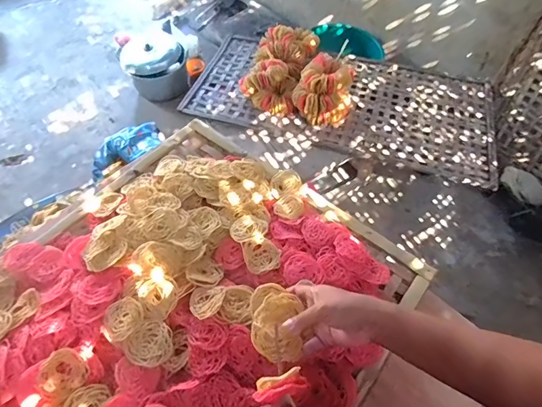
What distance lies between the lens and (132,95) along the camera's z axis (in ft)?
7.16

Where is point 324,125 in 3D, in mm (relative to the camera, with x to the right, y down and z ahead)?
(209, -306, 1519)

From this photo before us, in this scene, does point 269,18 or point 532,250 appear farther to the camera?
point 269,18

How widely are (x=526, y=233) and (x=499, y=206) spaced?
143 mm

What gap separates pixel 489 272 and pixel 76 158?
6.235 ft

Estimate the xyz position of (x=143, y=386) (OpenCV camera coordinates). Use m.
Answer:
(-0.181, 0.257, 0.562)

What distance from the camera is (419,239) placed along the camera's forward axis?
1615 millimetres

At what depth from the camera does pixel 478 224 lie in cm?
162.9

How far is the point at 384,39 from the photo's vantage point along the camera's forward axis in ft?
6.75

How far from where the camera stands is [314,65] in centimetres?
145.5

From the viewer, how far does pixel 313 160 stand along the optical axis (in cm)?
146.5

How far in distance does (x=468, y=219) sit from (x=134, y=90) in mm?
1824

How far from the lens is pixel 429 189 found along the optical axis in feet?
5.77

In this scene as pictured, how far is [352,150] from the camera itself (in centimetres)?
145.9

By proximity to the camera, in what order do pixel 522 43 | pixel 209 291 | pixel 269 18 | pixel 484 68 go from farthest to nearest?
1. pixel 269 18
2. pixel 484 68
3. pixel 522 43
4. pixel 209 291

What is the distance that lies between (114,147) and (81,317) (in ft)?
4.16

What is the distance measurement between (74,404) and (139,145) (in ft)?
4.38

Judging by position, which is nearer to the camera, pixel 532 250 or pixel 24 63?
pixel 532 250

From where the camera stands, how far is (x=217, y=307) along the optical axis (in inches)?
23.67

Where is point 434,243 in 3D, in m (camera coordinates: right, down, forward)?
(0.667, 0.161, 1.602)

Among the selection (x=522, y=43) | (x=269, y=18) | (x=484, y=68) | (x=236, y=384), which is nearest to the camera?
(x=236, y=384)

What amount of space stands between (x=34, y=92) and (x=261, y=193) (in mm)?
2028
